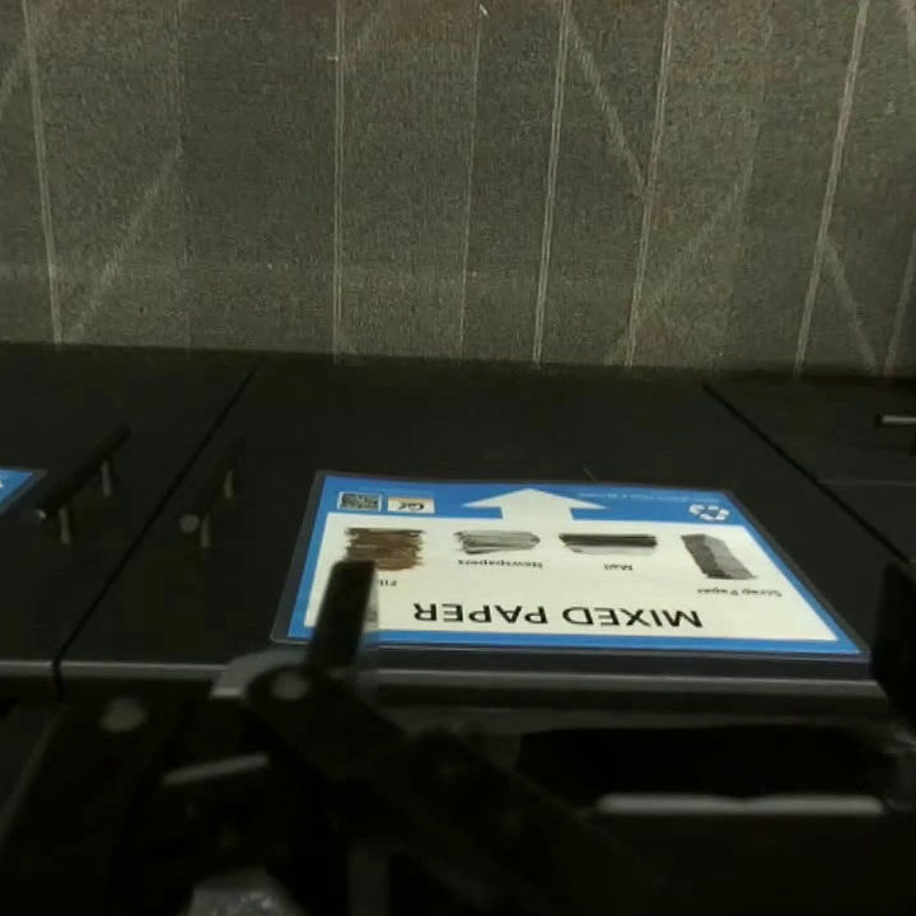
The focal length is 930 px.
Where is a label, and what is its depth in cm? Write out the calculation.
Position in the image: (519, 564)
Edges: (304, 557), (795, 574)
Span in the image = √((795 − 304)² + (574 − 557)²) = 491 px
Physical span ≈ 28.1 cm
Depth = focal length × physical span ÷ span in the image = 930 × 28.1 ÷ 491 = 53.2 cm
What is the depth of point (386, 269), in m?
1.044
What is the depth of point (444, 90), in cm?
98.1
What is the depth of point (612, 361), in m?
1.093
